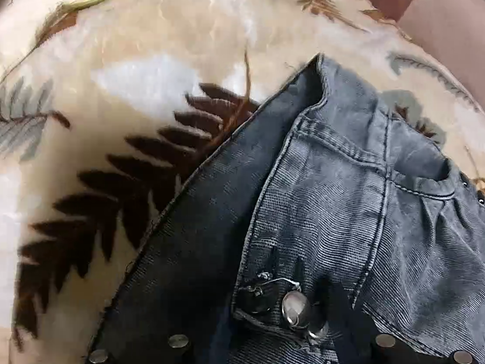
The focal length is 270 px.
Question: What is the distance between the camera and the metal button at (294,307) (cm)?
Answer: approximately 10.5 centimeters

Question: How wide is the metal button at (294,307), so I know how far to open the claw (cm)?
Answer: approximately 1.2 centimeters

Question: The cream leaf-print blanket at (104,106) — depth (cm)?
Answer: approximately 9.1 centimeters

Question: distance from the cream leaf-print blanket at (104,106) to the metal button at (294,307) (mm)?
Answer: approximately 119 millimeters

